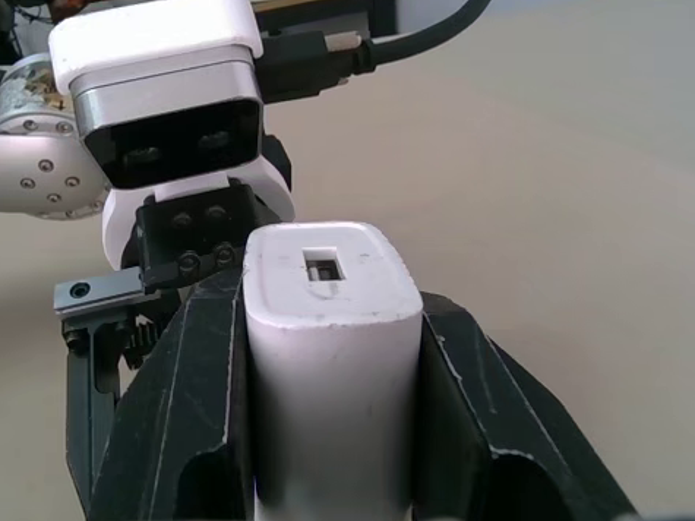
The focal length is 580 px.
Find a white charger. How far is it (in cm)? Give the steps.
Location: (331, 293)
Edges: (255, 401), (413, 397)
Apparent size = sqrt((413 - 255)^2 + (401 - 397)^2) = 158 px
Physical size ≈ 1.9 cm
Distance from the camera = focal length * physical size / apparent size = 580 * 1.9 / 158 = 7.0 cm
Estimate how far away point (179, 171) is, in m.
0.15
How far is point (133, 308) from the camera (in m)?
0.16
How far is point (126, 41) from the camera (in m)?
0.12
